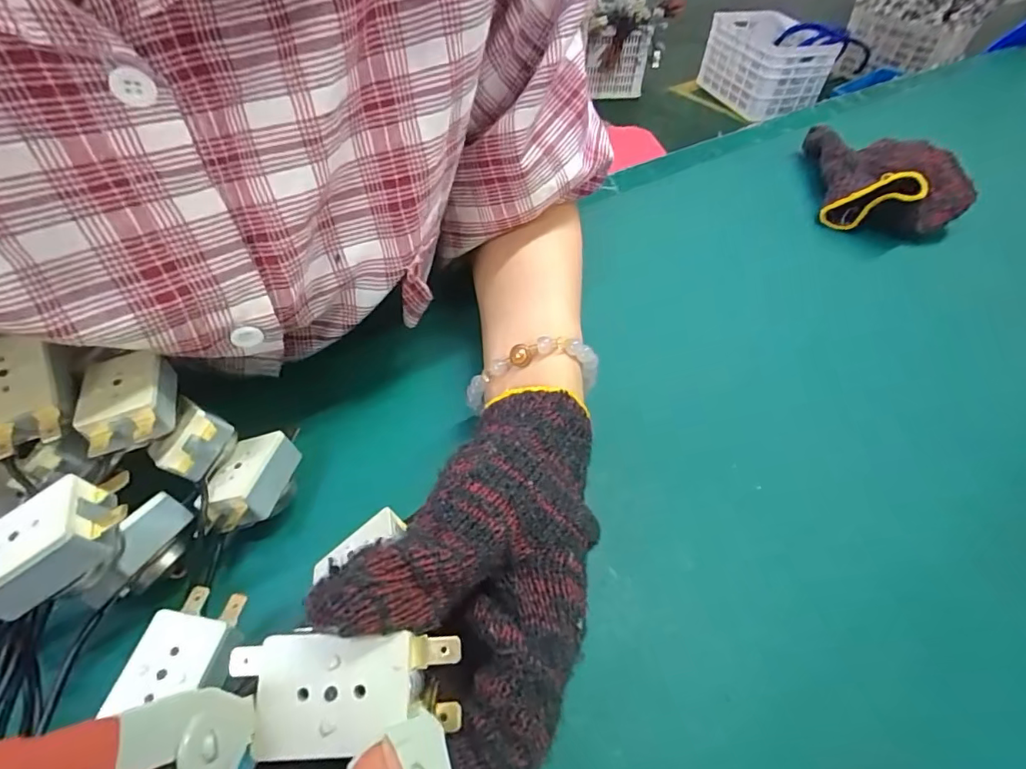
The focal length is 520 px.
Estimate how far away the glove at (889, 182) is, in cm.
42.4
